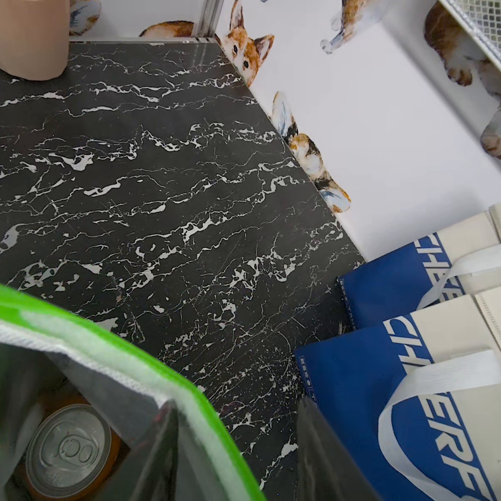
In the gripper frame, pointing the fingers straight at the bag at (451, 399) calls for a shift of 199 mm to the right and 147 mm down.
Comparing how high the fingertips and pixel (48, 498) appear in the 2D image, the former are higher.
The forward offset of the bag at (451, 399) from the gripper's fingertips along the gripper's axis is 120 mm.
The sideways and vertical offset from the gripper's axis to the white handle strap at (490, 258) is 298 mm to the right and 66 mm down.
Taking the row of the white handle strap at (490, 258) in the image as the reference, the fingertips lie below it.
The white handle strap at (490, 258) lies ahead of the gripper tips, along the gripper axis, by 239 mm.
